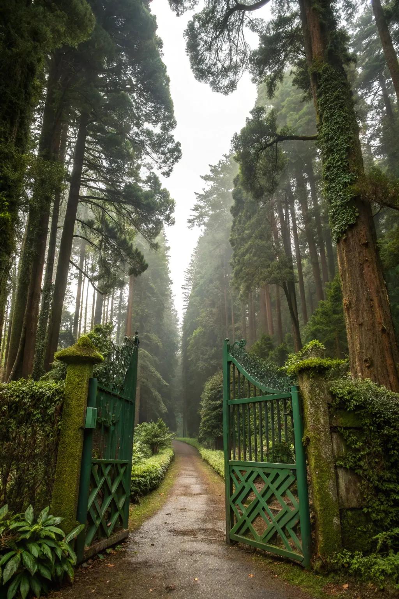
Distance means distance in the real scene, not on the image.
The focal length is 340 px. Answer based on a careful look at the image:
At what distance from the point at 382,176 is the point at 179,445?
27.2 metres

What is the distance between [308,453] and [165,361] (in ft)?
114

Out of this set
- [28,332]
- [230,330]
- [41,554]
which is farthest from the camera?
[230,330]

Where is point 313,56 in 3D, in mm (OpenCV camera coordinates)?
(2791, -5950, 8234)

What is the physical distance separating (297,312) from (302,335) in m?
1.28

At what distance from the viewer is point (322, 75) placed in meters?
7.84

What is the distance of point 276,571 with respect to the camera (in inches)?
145

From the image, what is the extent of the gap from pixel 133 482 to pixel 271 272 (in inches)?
473

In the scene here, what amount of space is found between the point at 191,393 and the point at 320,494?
3261 centimetres

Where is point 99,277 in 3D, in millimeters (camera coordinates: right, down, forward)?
(-4393, -989, 14836)

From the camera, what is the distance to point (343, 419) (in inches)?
149

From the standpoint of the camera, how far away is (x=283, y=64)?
10906 millimetres

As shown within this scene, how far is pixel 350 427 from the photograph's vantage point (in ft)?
12.4

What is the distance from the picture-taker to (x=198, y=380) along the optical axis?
34.5m

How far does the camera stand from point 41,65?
642 cm

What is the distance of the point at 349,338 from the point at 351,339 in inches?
3.6

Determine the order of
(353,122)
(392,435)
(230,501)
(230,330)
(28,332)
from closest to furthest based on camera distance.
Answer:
1. (392,435)
2. (230,501)
3. (353,122)
4. (28,332)
5. (230,330)

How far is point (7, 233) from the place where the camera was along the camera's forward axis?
5207mm

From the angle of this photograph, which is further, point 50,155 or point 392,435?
point 50,155

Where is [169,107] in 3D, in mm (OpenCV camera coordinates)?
(-1308, -8407, 14758)

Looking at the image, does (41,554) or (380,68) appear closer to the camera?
(41,554)

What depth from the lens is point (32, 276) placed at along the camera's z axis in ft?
35.4

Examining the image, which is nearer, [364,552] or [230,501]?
[364,552]
